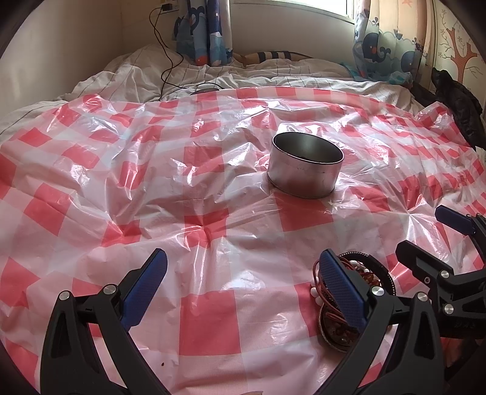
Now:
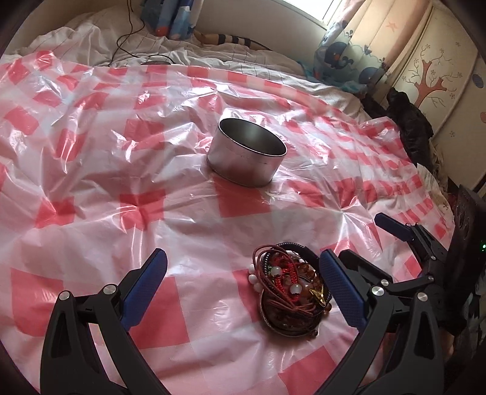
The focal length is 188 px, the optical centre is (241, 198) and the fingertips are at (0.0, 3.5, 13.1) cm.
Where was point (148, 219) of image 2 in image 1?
[212, 237]
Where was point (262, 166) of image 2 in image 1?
[321, 176]
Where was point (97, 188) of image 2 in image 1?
[162, 212]
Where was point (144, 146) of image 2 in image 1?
[204, 170]
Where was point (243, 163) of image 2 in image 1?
[301, 175]
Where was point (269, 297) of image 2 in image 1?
[327, 310]
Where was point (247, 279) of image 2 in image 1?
[309, 292]
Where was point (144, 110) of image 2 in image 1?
[200, 137]
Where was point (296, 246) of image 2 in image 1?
[360, 255]
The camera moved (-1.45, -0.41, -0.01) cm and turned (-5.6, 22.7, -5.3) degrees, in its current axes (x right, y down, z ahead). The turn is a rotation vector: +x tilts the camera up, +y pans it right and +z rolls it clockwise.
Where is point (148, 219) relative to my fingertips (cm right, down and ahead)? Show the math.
Same point in image 1: (212, 237)
Lens distortion: too large to triangulate
Depth by eye ≈ 16.3 cm
Right of the camera ≈ -8.9 cm
Down from the camera ≈ 2.0 cm
From the fingertips = (right, down, depth) - fingertips = (-8.9, 2.0, 16.3) - (0.0, 3.5, 13.1) = (-8.9, -1.5, 3.2) cm
Between the fingers? no
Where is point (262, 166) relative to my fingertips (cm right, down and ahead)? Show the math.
Same point in image 1: (321, 176)
Lens distortion: too large to triangulate
Depth by eye ≈ 21.8 cm
Right of the camera = (x - centre x) · depth / focal length = (262 - 241) · 21.8 / 188 = 2.4 cm
Down from the camera = (y - centre y) · depth / focal length = (166 - 198) · 21.8 / 188 = -3.7 cm
From the fingertips = (right, down, depth) - fingertips = (2.4, -3.7, 21.8) - (0.0, 3.5, 13.1) = (2.4, -7.2, 8.7) cm
Between the fingers? no
